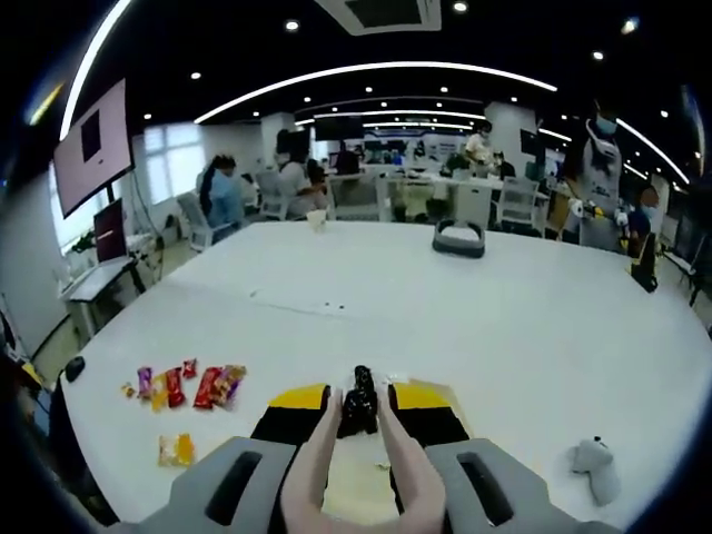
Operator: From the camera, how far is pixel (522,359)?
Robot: 30.9 centimetres
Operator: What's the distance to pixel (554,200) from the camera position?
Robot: 294.2 centimetres
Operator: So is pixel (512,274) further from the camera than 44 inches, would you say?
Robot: no
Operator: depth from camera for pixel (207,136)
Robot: 394.8 centimetres
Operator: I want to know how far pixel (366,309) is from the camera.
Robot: 46.7 centimetres
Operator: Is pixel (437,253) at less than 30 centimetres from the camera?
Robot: no
